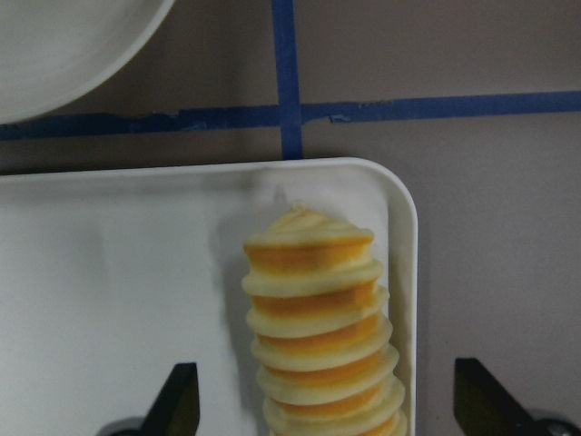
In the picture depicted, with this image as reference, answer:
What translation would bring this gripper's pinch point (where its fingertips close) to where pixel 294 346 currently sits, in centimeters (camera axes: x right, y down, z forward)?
(-1.1, -0.5, 1.7)

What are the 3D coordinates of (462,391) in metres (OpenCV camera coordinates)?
(0.055, 0.058, 0.138)

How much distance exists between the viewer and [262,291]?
0.176 m

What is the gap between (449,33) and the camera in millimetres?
194

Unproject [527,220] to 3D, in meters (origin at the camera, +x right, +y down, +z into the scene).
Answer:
(0.118, 0.003, 0.213)

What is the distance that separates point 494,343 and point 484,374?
10.9 cm

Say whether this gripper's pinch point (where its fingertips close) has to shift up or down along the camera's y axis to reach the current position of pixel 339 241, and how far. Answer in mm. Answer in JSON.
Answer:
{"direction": "up", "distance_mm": 49}

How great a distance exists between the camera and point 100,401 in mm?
218

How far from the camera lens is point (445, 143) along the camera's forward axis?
203 millimetres

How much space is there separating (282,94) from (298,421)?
14.8 cm

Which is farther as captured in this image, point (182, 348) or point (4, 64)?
point (182, 348)

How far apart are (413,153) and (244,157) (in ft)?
0.267

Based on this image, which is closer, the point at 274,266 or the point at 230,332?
the point at 274,266

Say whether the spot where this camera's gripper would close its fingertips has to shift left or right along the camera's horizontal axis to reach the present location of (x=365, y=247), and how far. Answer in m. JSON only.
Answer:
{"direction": "right", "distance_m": 0.019}

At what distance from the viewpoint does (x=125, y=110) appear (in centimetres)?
19.2

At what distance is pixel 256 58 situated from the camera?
191 mm

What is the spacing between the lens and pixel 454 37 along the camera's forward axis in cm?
19.4

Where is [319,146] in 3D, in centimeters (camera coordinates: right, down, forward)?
(1.1, -3.3, 20.0)

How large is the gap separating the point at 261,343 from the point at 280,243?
0.048 m

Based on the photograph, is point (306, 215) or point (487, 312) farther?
point (487, 312)

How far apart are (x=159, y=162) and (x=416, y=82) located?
12.6cm

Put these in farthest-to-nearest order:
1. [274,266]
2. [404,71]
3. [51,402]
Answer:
[51,402] → [404,71] → [274,266]

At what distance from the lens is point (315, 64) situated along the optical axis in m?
0.193

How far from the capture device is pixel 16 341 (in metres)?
0.209

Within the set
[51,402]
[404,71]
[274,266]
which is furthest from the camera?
[51,402]

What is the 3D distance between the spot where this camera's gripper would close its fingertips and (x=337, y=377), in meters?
0.021

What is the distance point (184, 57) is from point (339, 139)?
80 millimetres
